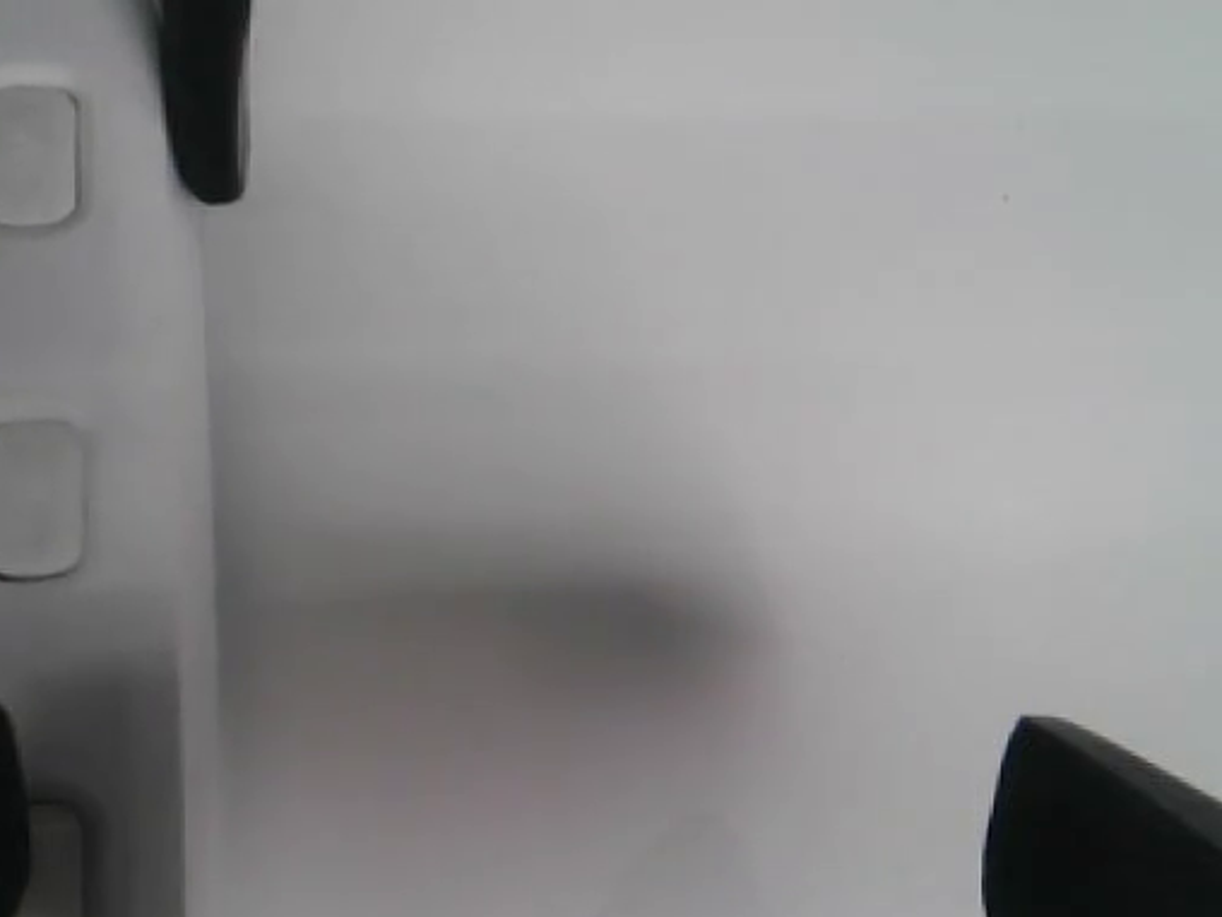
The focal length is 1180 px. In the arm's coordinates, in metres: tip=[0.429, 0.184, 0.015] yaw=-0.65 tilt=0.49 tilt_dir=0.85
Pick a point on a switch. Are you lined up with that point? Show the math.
Switch: at (46, 894)
Where the gripper would land: (488, 824)
Error right in the picture ≈ -0.045 m
Error up in the picture ≈ -0.003 m
Picture right, in the arm's axes = (cos(yaw), sin(yaw)) = (cos(-0.65), sin(-0.65)) = (0.796, -0.605)
Picture up, in the arm's axes = (-sin(yaw), cos(yaw)) = (0.605, 0.796)
Move = error right * picture right + error up * picture up = -0.045 * (0.796, -0.605) + (-0.003) * (0.605, 0.796) = (-0.038, 0.025) m
Goal = tip + move = (0.429, 0.184) + (-0.038, 0.025) = (0.391, 0.209) m
Distance to move = sqrt((-0.038)^2 + 0.025^2) = 0.045 m
Lined up (within 0.02 m)? 0.045 >= 0.02, so no
